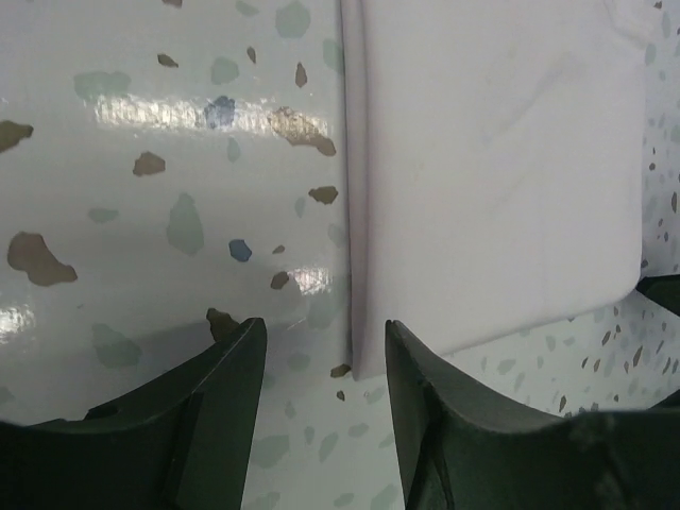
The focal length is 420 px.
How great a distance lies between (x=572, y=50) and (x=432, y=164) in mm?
137

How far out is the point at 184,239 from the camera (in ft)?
0.472

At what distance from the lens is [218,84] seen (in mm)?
142

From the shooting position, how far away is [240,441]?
0.357 feet

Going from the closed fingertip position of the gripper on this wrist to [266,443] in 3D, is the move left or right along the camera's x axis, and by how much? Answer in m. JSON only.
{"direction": "left", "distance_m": 0.026}

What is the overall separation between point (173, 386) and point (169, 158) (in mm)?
83

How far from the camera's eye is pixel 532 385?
0.912 feet

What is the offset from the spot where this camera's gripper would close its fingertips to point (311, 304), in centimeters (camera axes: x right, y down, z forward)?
(-0.7, -0.5, 2.7)

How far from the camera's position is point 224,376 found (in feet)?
0.310

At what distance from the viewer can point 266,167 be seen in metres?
0.156

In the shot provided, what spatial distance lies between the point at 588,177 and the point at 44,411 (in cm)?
28.8

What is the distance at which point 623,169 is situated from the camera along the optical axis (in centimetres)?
27.2

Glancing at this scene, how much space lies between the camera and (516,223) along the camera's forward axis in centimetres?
21.8

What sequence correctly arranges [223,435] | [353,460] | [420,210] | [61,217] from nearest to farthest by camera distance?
[223,435], [61,217], [420,210], [353,460]

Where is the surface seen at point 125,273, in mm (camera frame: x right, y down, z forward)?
(-73, 5, 135)

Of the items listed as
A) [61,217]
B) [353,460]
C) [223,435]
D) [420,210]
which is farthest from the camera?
[353,460]

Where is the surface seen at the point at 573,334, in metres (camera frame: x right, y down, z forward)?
(0.164, 0.055, 0.298)

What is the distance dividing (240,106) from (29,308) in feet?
0.306

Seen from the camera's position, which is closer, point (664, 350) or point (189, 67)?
point (189, 67)

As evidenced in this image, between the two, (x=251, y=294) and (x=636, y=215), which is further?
(x=636, y=215)

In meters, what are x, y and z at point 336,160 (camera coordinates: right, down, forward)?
(-0.004, -0.040, 0.172)

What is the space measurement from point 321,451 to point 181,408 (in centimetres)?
13.3

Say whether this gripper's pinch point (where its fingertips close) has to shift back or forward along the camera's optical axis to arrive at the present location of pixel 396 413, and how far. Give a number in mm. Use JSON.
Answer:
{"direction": "back", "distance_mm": 35}

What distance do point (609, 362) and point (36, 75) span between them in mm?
398

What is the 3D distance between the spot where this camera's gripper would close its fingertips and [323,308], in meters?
0.031

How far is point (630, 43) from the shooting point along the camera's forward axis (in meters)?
0.265
